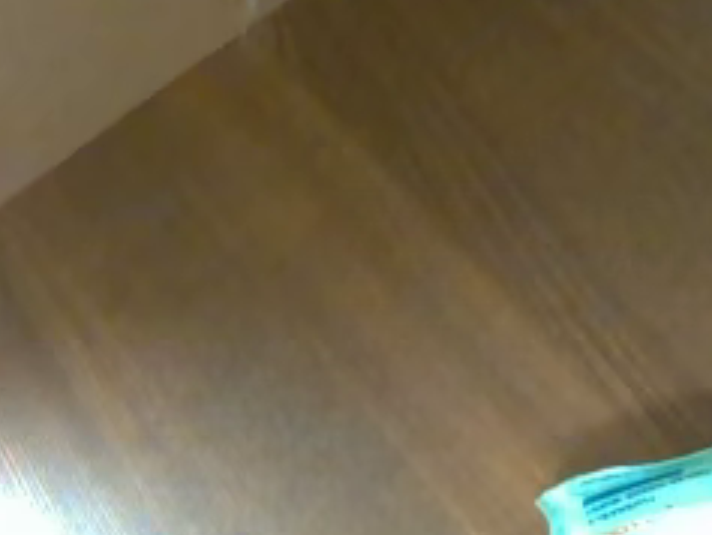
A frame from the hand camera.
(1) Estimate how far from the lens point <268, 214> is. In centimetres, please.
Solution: Maybe 61.0 cm.
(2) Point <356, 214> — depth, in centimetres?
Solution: Estimated at 59.3 cm.
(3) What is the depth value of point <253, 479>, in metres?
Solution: Roughly 0.538 m.
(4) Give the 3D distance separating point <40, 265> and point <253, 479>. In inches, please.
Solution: I'd say 8.0 in.
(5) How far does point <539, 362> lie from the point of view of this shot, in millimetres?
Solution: Its depth is about 522 mm.
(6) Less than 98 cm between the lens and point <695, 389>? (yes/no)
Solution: Yes
